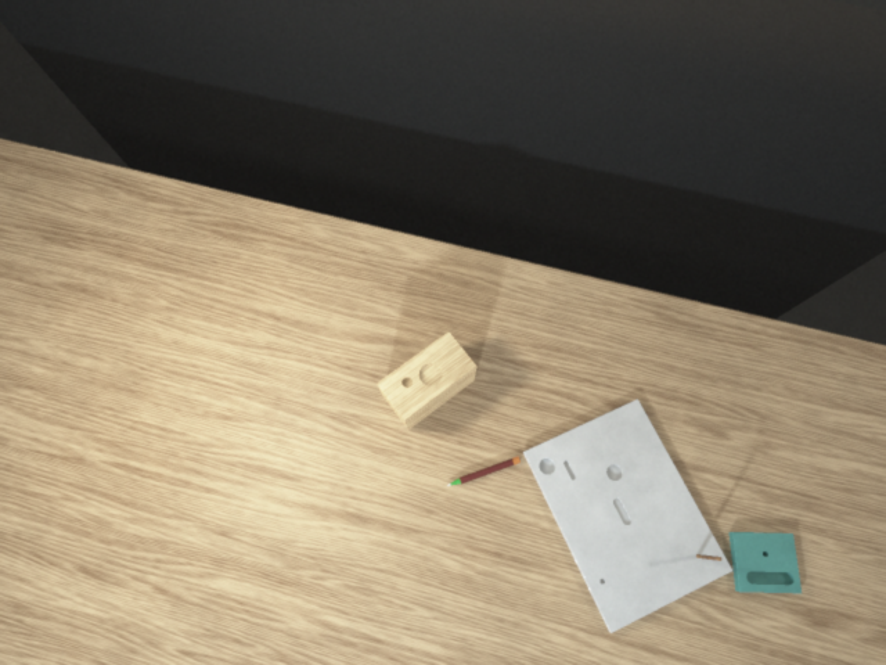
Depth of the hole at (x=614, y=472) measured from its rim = 0.2 inches
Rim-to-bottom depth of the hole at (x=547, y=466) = 0.3 inches
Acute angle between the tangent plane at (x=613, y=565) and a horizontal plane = 0°
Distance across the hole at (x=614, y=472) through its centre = 0.8 inches
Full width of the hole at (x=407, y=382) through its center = 0.5 inches
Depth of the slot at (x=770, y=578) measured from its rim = 0.3 inches
